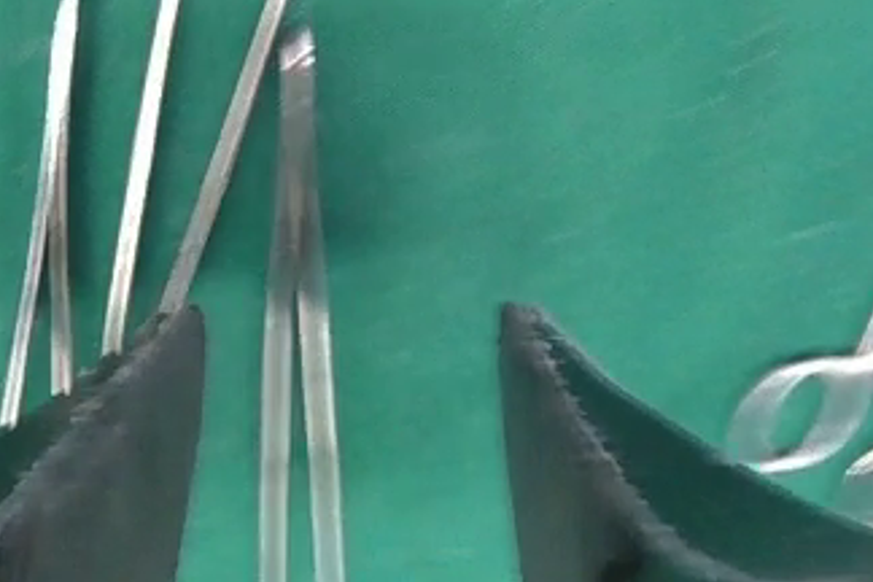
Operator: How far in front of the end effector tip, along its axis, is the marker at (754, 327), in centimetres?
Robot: Can't see any marker.
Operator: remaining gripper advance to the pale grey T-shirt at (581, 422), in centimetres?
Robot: No pale grey T-shirt visible.
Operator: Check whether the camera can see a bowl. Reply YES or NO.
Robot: NO.
